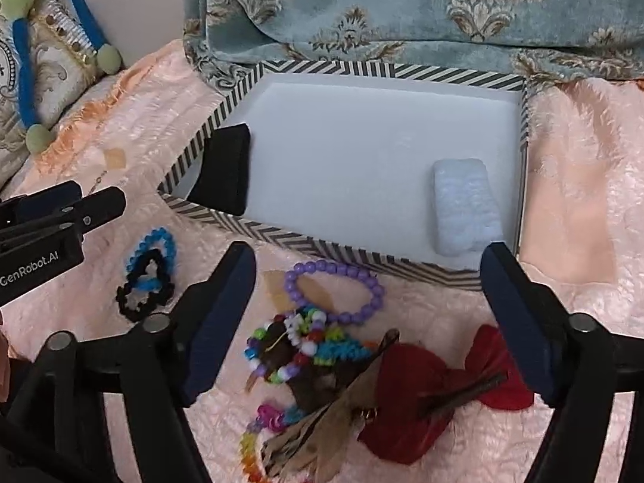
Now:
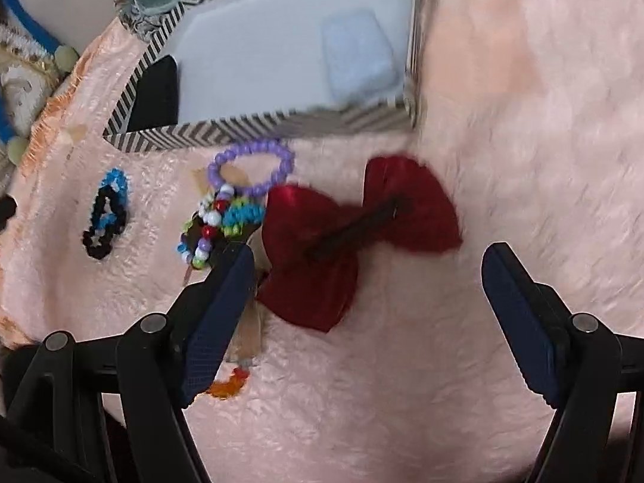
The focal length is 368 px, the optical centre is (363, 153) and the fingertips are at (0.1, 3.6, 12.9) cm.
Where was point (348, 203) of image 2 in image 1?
[454, 366]
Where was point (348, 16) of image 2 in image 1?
[459, 162]
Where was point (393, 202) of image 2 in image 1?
[496, 376]
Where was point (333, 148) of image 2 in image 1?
[426, 294]
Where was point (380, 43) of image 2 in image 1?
[491, 204]
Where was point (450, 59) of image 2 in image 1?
[544, 229]
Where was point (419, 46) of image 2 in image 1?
[522, 214]
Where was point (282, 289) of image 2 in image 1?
[381, 429]
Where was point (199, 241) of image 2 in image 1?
[286, 364]
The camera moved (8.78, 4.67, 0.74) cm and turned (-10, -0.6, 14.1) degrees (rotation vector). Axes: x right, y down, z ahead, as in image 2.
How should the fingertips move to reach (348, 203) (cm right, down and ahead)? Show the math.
Same point in image 1: (454, 366)
Lens distortion: too large to triangulate
Estimated depth ≈ 22.7 cm
Right of the camera = (x − centre x) × depth / focal length = (348 − 363) × 22.7 / 368 = -0.9 cm
Down from the camera = (y − centre y) × depth / focal length = (203 − 153) × 22.7 / 368 = 3.1 cm
From the fingertips = (right, down, depth) − fingertips = (-0.9, 3.1, 22.7) − (0.1, 3.6, 12.9) = (-1.0, -0.5, 9.8) cm
Between the fingers? no
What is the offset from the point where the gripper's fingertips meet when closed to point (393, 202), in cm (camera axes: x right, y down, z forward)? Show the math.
Same point in image 1: (496, 376)
Lens distortion: too large to triangulate
Estimated depth ≈ 17.7 cm
Right of the camera = (x − centre x) × depth / focal length = (393 − 363) × 17.7 / 368 = 1.4 cm
Down from the camera = (y − centre y) × depth / focal length = (202 − 153) × 17.7 / 368 = 2.4 cm
From the fingertips = (right, down, depth) − fingertips = (1.4, 2.4, 17.7) − (0.1, 3.6, 12.9) = (1.3, -1.2, 4.8) cm
Between the fingers? no
